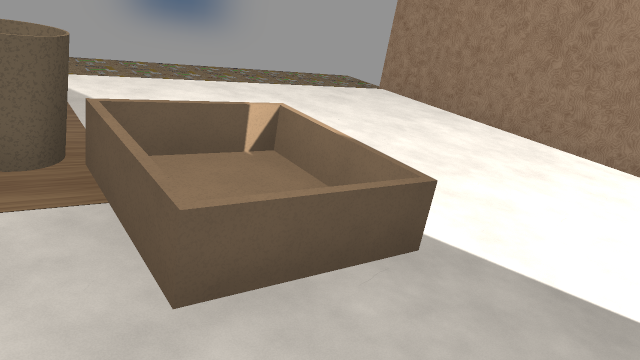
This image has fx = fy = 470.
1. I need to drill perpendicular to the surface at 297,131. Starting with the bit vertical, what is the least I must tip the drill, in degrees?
90
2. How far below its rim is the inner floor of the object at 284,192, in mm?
48
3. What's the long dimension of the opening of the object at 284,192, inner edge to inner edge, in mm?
195
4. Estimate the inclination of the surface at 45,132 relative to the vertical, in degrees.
3
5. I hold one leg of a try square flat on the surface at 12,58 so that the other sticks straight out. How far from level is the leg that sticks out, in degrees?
2
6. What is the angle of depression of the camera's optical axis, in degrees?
20
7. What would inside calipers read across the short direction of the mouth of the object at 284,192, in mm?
169
